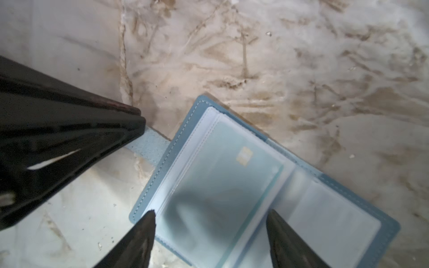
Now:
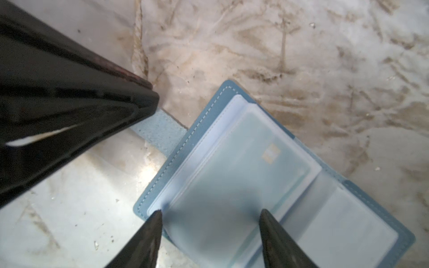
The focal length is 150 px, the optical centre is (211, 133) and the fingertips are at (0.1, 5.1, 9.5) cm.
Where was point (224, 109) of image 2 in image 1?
[199, 120]
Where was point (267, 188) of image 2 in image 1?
[245, 188]
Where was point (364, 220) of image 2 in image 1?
[344, 211]
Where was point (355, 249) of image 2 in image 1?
[338, 240]
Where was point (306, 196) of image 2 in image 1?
[284, 192]
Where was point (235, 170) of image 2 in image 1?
[213, 174]
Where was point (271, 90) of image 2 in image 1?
[238, 95]
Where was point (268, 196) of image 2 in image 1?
[248, 195]
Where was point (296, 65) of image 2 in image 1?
[258, 70]
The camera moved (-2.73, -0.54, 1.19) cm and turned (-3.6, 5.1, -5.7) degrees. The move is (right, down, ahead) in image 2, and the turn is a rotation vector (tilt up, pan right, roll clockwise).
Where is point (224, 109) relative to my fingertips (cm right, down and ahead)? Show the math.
Match in image 1: (199, 120)
Lens distortion: small
Without the rotation = (199, 120) rotated by (3.6, -5.1, 5.7) degrees = (187, 108)
Shift in x = 187 - 224 = -37 px
Pixels from centre = 187 - 211 = -24 px
Depth = (focal length × move right - pixels from centre × move ahead) / shift = (150 × (-2.73) - (-24) × 1.19) / (-37) = (-409.5 - (-28.56)) / (-37) = -380.94 / (-37) = 10.3 cm
Right of the camera = (x - centre x) × depth / focal length = (224 - 211) × 10.3 / 150 = 0.9 cm
Down from the camera = (y - centre y) × depth / focal length = (109 - 133) × 10.3 / 150 = -1.6 cm
Offset = (right, down, depth) - fingertips = (0.9, -1.6, 10.3) - (0.1, 5.1, 9.5) = (0.8, -6.7, 0.8) cm
Between the fingers? no
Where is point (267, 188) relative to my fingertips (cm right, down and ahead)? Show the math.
Match in image 1: (245, 188)
Lens distortion: small
Without the rotation = (245, 188) rotated by (3.6, -5.1, 5.7) degrees = (226, 179)
Shift in x = 226 - 267 = -41 px
Pixels from centre = 226 - 211 = 15 px
Depth = (focal length × move right - pixels from centre × move ahead) / shift = (150 × (-2.73) - 15 × 1.19) / (-41) = (-409.5 - 17.85) / (-41) = -427.35 / (-41) = 10.4 cm
Right of the camera ≈ 3.9 cm
Down from the camera ≈ 3.6 cm
Offset = (right, down, depth) - fingertips = (3.9, 3.6, 10.4) - (0.1, 5.1, 9.5) = (3.8, -1.5, 0.9) cm
Between the fingers? maybe
